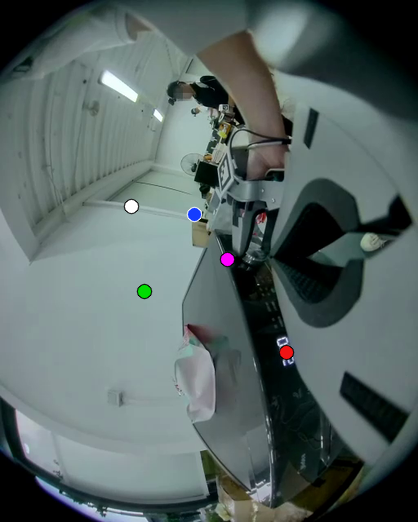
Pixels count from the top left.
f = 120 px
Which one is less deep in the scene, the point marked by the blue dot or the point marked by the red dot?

The point marked by the red dot, it seems.

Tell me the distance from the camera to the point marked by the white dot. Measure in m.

Depth: 1.48 m.

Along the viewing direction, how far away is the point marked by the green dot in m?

I'd estimate 0.86 m.

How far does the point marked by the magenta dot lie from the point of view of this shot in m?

I'd say 0.22 m.

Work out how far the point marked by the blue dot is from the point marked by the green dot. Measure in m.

It comes to 1.61 m.

